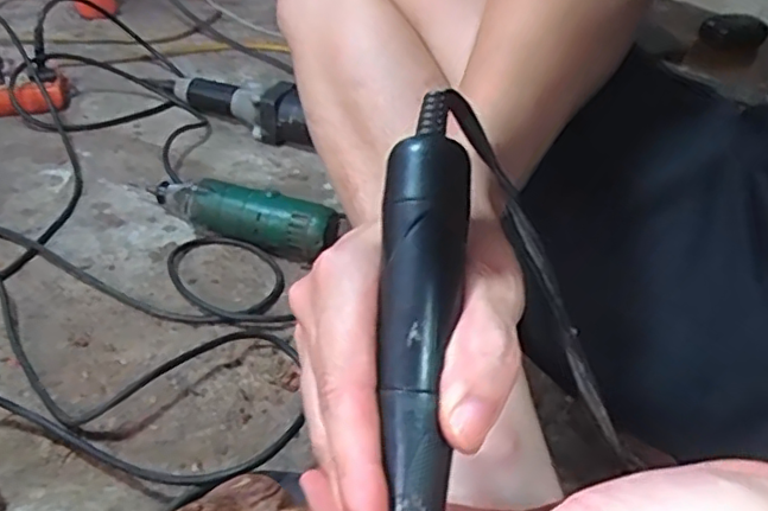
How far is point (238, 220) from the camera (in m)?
0.671
